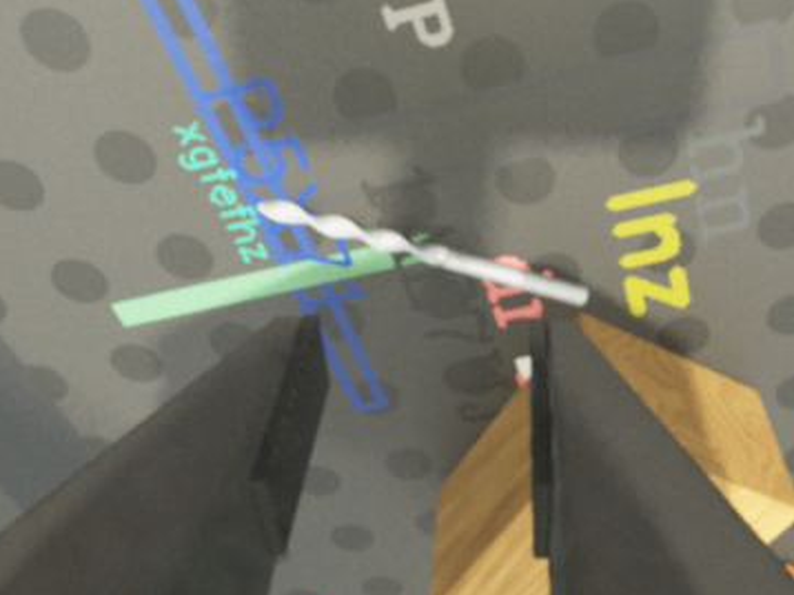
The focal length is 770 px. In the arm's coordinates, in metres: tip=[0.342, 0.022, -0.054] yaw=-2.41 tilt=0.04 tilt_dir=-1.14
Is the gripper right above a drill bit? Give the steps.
Drill bit: pixel (431, 254)
Spot straight below the gripper: (440, 249)
Error right in the picture ~ -0.002 m
Error up in the picture ~ -0.001 m
Picture right, in the arm's axes = (cos(yaw), sin(yaw)) = (cos(-2.41), sin(-2.41)) = (-0.744, -0.668)
Picture up, in the arm's axes = (-sin(yaw), cos(yaw)) = (0.668, -0.744)
Move = error right * picture right + error up * picture up = -0.002 * (-0.744, -0.668) + (-0.001) * (0.668, -0.744) = (0.001, 0.002) m
Goal = tip + move = (0.342, 0.022) + (0.001, 0.002) = (0.343, 0.024) m
Length of the move = sqrt(0.001**2 + 0.002**2) = 0.002 m
Lined up (within 0.02 m)? 0.002 < 0.02, so yes
